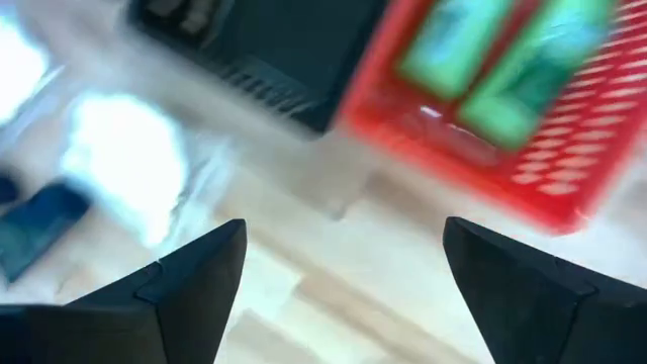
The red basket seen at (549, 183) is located 11.4 cm from the end effector's fingertips.
